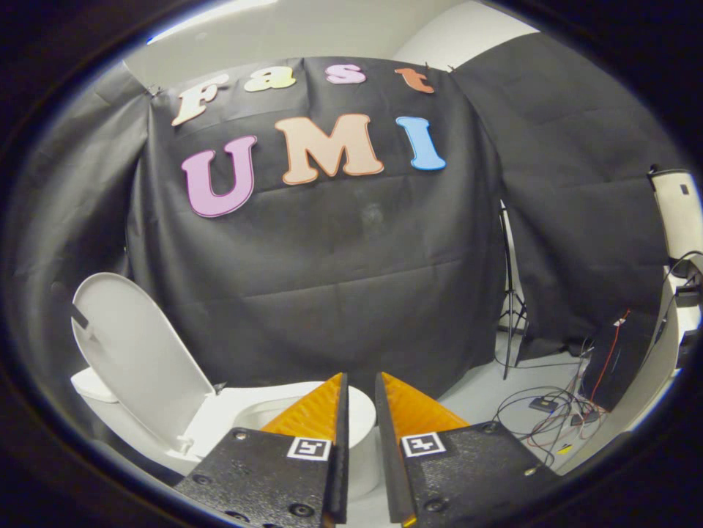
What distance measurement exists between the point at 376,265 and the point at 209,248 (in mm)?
515

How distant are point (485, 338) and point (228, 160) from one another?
137.7 centimetres

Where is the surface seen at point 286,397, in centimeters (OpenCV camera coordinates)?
(-18.1, 41.0, 52.1)

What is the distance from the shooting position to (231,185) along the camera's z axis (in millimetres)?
629

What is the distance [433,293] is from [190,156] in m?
1.011

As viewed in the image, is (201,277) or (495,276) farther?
(495,276)

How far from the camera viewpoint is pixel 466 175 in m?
0.737

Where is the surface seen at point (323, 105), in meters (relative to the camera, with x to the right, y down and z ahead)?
(-0.111, -0.648, 0.649)

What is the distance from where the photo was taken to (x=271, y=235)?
0.651 m

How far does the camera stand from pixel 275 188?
0.647 meters

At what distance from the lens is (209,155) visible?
0.606 metres

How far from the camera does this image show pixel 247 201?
0.634m

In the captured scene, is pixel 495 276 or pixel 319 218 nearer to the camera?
pixel 319 218

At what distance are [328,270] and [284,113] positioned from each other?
0.645m

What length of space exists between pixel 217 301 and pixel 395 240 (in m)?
0.596

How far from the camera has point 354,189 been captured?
0.687 metres

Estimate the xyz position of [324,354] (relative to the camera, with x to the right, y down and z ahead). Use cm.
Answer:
(-9.0, 32.7, 69.5)

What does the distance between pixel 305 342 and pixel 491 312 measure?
0.839 m

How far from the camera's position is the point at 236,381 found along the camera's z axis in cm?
65.8

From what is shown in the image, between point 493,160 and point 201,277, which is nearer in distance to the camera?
point 201,277

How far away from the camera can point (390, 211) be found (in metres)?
0.711
